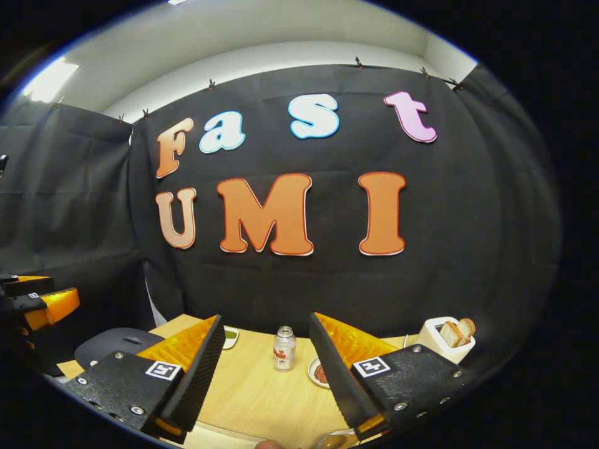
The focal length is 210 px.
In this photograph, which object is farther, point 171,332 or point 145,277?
point 145,277

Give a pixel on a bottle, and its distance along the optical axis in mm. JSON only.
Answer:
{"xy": [284, 349], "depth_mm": 421}

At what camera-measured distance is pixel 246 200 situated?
2.339 ft

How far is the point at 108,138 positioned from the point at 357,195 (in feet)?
4.52

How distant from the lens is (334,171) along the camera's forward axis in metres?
0.65

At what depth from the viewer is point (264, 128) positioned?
684 mm

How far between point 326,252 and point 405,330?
0.51 m

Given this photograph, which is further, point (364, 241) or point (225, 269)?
point (225, 269)

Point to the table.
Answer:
[256,393]

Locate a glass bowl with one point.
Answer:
(337, 441)

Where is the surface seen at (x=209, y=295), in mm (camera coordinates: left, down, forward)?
(405, 375, 796)

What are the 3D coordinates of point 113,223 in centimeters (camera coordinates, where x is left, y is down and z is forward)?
(97.9, -1.4, 71.2)

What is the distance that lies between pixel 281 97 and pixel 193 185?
0.58 meters

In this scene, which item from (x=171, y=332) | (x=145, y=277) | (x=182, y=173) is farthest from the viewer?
(x=145, y=277)

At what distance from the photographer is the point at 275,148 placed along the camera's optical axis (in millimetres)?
682

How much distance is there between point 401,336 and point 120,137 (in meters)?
1.91

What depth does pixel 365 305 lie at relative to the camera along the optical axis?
2.123ft

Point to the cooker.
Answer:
(113, 347)

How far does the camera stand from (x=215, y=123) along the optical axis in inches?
28.36

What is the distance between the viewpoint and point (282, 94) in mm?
663

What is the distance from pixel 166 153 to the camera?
78.3 centimetres
